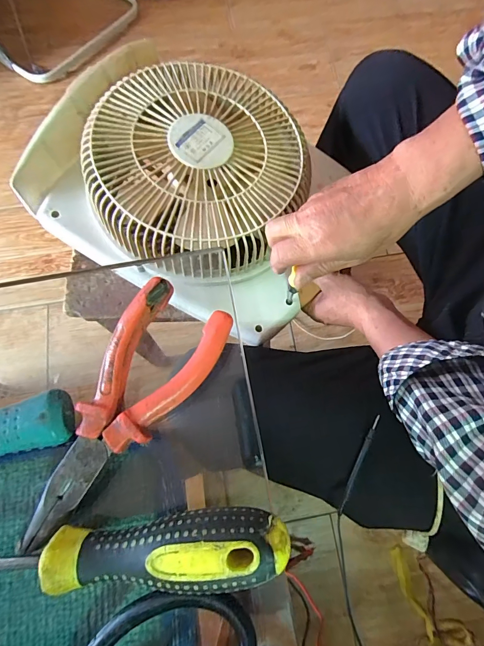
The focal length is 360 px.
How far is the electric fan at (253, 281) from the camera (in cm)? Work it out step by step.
Endpoints: (22, 155), (299, 309)
Real size: about 38.7 cm
Size in pixels = sqrt((299 - 22)^2 + (309 - 155)^2) = 317 px
Distance = focal length * real size / size in pixels = 360 * 38.7 / 317 = 43.9 cm
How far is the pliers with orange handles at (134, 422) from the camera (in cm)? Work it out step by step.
Endpoints: (169, 283), (20, 554)
Real size: about 14.9 cm
Size in pixels = sqrt((169 - 20)^2 + (554 - 283)^2) = 309 px
Distance = focal length * real size / size in pixels = 360 * 14.9 / 309 = 17.4 cm
